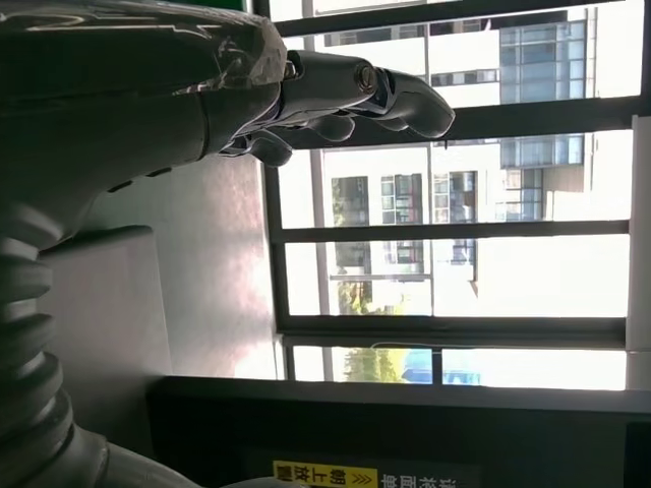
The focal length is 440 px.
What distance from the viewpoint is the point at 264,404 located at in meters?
0.333

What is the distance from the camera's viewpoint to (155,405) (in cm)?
35.9

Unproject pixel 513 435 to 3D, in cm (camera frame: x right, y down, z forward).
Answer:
(12.7, 13.0, 29.1)

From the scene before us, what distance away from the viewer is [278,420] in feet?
1.089

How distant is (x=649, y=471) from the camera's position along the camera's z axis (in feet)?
0.892

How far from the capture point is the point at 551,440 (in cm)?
28.5

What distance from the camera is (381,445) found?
1.031 ft

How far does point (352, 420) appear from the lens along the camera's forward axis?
317 millimetres

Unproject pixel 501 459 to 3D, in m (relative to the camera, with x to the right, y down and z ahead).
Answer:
(0.121, 0.148, 0.294)

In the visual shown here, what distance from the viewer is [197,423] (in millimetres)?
350

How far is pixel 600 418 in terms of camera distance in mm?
275

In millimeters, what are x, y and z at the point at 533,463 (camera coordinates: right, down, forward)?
(141, 149, 290)
